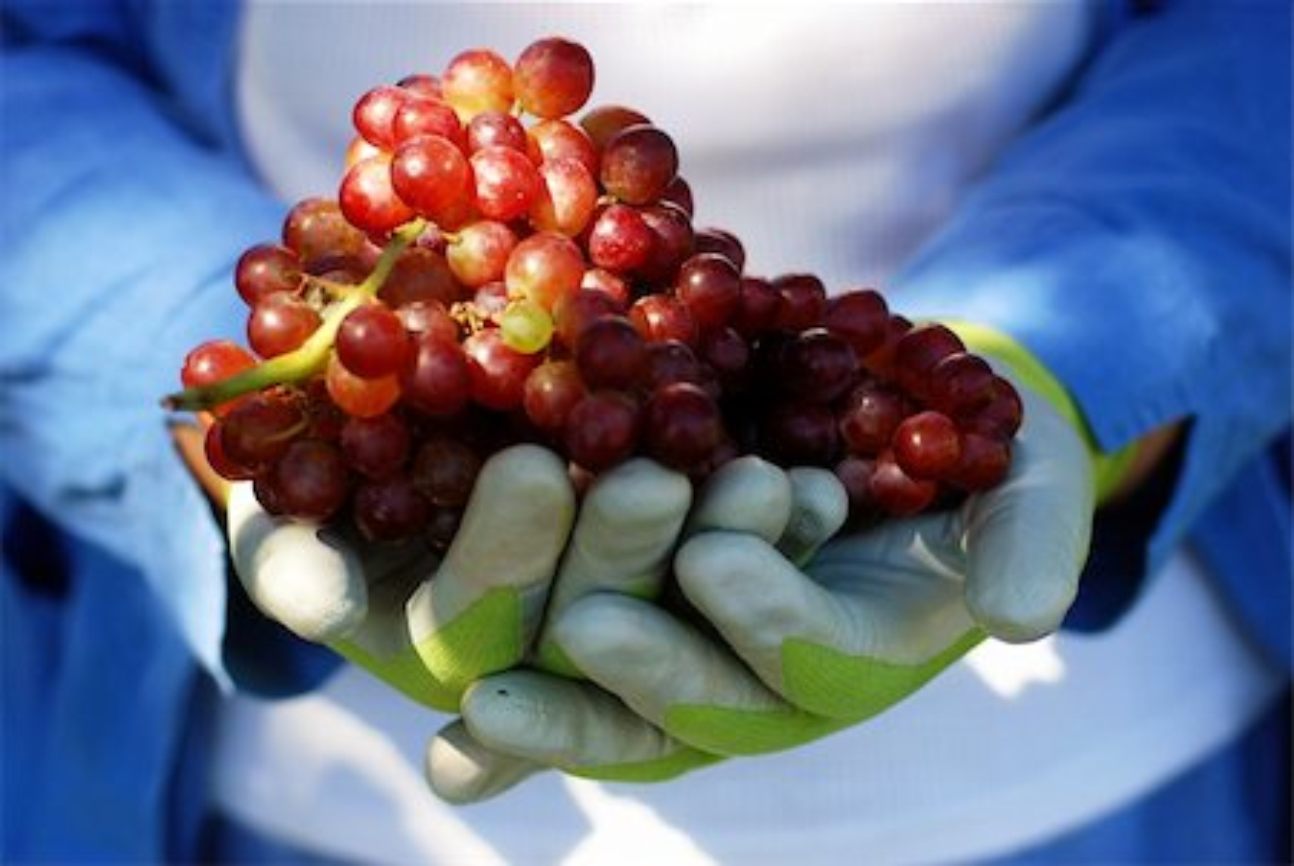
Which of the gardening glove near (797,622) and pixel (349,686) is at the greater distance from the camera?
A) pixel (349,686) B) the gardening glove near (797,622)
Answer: A
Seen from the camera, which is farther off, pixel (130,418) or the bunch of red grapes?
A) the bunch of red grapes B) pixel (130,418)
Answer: B
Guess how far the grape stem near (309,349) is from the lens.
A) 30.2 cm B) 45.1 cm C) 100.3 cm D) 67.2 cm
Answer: D
